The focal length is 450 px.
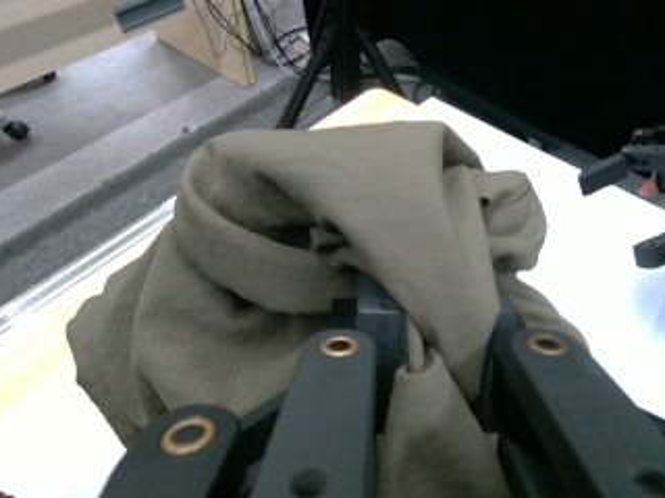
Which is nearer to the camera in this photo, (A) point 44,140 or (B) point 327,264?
(B) point 327,264

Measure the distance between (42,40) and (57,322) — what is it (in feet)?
3.570

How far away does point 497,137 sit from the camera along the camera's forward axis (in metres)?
0.579

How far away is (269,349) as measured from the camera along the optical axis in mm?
116

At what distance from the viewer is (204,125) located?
1.604 metres

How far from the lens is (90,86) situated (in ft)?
5.811

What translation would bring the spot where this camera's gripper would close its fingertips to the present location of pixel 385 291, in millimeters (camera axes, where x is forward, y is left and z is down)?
(-25, 8, 1)

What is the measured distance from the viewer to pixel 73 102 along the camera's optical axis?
1705 mm

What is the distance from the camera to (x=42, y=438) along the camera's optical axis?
373 millimetres

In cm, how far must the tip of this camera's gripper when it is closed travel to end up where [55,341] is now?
44.1

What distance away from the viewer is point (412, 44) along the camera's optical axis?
1610 mm

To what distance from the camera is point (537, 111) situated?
1.394 metres

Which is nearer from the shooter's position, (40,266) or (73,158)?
(40,266)

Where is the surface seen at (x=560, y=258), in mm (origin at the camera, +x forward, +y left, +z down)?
(457, -240, 10)

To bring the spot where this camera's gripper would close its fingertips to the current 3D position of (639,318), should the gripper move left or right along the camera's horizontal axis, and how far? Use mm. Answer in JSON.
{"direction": "right", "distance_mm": 276}

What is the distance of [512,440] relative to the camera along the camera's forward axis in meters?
0.073

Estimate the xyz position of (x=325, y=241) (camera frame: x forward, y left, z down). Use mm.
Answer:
(94, 1, -1)

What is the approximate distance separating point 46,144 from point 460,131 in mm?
1492

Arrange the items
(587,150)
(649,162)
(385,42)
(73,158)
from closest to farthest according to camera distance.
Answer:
(649,162) → (587,150) → (73,158) → (385,42)

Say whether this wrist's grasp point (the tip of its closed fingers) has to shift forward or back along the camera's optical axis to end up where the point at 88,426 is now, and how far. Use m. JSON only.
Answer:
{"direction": "forward", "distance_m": 0.264}

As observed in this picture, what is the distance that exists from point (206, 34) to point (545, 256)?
1.580 metres

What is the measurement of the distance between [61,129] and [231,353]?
1797 millimetres

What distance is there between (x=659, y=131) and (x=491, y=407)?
37.9 cm

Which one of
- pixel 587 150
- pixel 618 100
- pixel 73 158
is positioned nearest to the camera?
pixel 618 100

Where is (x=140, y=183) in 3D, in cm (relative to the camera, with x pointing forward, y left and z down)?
(145.4, 59.5, -20.4)

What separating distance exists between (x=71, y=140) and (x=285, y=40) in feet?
2.941

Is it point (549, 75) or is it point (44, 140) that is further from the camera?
point (44, 140)
